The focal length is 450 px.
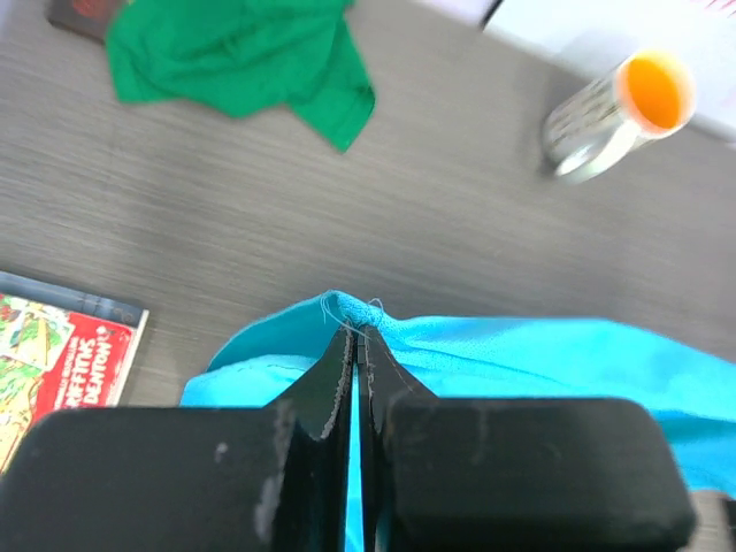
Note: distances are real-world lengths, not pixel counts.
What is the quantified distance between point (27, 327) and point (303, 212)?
0.249 metres

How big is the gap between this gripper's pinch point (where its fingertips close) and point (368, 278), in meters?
0.316

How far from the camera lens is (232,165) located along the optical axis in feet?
1.440

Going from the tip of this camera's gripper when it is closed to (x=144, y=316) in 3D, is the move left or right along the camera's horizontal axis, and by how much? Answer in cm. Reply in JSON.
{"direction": "left", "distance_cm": 19.2}

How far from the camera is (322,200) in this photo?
460 millimetres

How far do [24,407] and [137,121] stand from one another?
0.860 ft

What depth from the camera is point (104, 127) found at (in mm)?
410

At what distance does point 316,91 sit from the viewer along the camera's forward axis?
0.459m

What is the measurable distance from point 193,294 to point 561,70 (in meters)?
0.510

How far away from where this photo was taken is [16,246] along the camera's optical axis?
38.1 centimetres

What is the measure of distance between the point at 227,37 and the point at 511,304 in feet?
1.286

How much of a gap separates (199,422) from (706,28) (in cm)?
62.5

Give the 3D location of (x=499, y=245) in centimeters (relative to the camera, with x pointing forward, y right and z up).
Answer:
(51.2, 14.8, 3.7)

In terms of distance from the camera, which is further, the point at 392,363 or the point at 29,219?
the point at 29,219

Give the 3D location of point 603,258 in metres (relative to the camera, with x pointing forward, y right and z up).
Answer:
(0.550, 0.287, 0.025)

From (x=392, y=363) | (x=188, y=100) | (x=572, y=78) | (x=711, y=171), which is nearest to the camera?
(x=392, y=363)

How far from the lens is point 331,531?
0.069 meters

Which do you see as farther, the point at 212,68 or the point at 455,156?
the point at 455,156

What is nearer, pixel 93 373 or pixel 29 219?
pixel 93 373

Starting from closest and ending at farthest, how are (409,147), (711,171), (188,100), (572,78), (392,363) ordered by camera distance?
(392,363) < (188,100) < (409,147) < (572,78) < (711,171)

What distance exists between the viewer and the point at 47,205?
0.391 meters

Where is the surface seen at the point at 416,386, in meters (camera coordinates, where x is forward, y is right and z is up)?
(0.096, 0.010, -0.023)

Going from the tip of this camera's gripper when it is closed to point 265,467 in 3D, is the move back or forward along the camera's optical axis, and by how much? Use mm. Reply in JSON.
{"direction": "back", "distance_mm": 116}

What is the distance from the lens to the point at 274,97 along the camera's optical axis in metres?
0.440

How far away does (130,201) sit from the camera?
0.410 meters

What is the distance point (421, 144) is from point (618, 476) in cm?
49.6

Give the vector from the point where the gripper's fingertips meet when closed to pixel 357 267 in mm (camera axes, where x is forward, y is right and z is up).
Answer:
(314, -9, 30)
